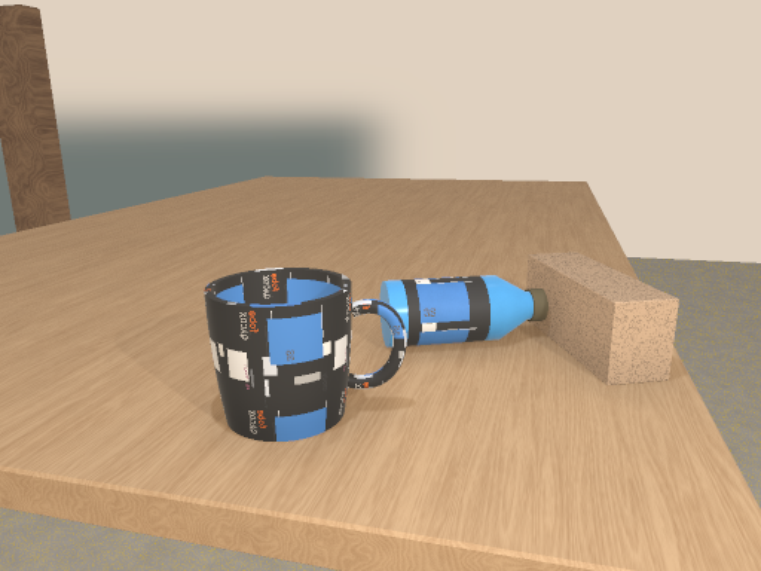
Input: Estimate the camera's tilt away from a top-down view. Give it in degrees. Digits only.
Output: 74
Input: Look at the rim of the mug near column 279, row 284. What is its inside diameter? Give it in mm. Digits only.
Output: 86
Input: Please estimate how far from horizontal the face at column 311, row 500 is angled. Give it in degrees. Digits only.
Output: 0
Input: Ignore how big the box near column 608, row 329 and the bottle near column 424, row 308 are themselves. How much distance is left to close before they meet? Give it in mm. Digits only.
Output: 5
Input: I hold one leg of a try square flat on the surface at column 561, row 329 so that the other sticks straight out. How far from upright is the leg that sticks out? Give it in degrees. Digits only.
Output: 90
